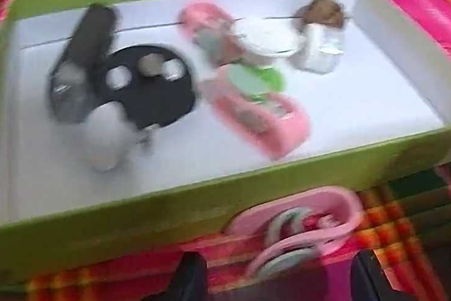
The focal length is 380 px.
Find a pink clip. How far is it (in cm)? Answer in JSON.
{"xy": [321, 202], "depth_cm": 14.5}
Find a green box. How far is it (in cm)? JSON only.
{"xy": [37, 244], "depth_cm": 9.6}
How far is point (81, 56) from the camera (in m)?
0.146
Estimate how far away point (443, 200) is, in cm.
18.0
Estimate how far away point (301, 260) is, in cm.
13.0
